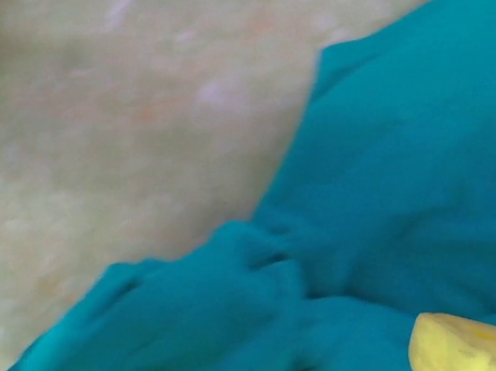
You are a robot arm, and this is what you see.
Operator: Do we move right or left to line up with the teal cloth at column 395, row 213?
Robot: Hmm, right.
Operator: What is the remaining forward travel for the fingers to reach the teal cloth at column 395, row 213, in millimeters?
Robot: 109 mm.
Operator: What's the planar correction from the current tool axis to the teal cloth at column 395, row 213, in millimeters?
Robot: Go 97 mm to the right and 30 mm down.
